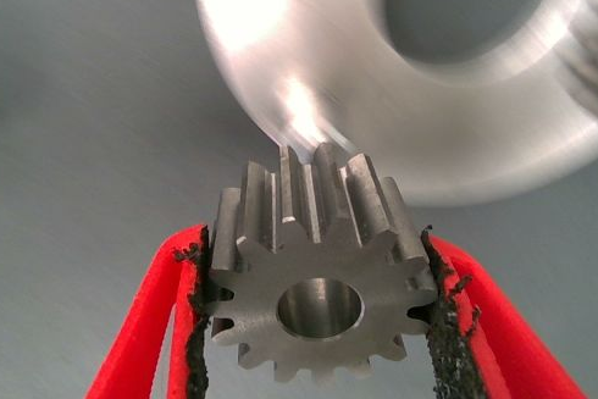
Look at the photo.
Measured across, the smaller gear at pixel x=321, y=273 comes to 3.6 centimeters.
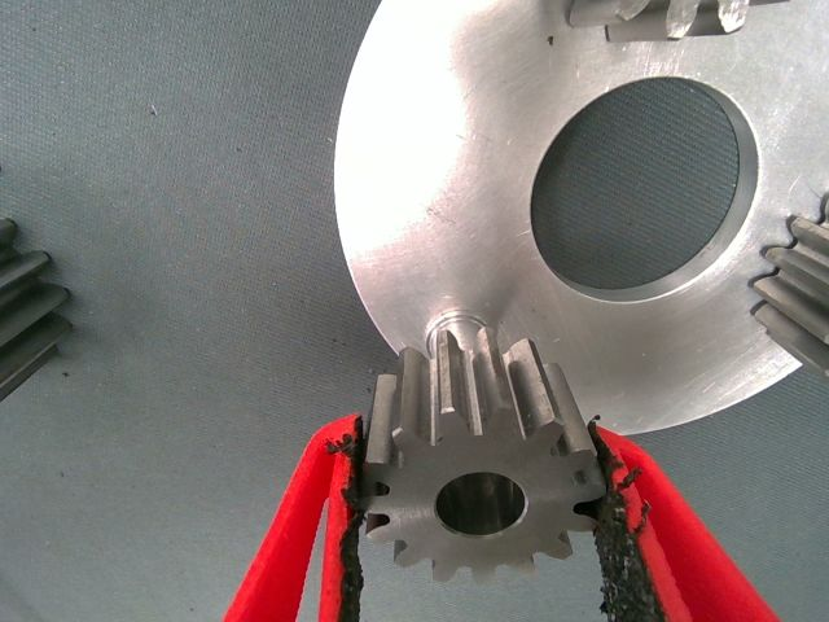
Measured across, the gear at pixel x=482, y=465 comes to 3.6 centimeters.
